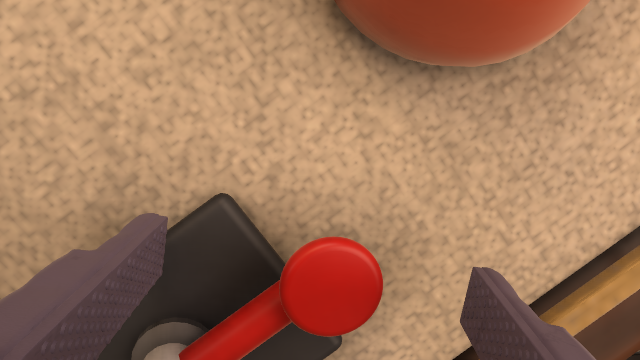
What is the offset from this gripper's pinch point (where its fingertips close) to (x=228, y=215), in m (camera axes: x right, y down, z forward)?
(-0.036, -0.020, 0.011)

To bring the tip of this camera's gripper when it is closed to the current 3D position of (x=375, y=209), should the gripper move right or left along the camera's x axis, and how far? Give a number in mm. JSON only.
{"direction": "right", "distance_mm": 25}

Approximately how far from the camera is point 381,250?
0.237 meters

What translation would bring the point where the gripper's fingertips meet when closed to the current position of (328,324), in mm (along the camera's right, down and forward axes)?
(4, 17, -14)

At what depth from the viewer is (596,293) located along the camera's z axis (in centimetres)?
24.4

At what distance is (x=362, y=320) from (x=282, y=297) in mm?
31

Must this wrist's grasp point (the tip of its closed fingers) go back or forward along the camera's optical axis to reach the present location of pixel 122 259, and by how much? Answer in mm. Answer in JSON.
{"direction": "back", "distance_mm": 50}

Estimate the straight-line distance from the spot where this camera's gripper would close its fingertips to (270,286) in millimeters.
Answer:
20

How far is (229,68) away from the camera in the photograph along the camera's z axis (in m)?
0.210

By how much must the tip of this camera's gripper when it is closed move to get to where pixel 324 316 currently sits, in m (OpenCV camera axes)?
(0.003, 0.014, -0.015)

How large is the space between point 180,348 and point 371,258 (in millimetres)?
86

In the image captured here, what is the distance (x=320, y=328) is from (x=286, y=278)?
2.3cm

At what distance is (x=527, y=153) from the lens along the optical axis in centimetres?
23.6

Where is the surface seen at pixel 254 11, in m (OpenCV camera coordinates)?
(-0.025, -0.065, 0.206)

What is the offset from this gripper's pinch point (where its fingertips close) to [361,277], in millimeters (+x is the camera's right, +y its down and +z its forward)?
(16, 0, -16)

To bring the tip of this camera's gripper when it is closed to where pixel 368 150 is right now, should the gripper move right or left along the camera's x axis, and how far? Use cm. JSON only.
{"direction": "right", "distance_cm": 2.2}

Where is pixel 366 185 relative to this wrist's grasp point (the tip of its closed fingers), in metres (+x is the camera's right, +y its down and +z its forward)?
(0.021, -0.032, 0.024)

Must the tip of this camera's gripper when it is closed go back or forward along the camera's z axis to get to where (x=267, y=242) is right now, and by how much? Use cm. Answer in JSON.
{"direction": "forward", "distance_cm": 2.1}

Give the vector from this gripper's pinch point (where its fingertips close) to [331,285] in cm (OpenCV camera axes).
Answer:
(0.5, 0.3, -1.7)

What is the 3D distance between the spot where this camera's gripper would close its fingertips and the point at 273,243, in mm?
31
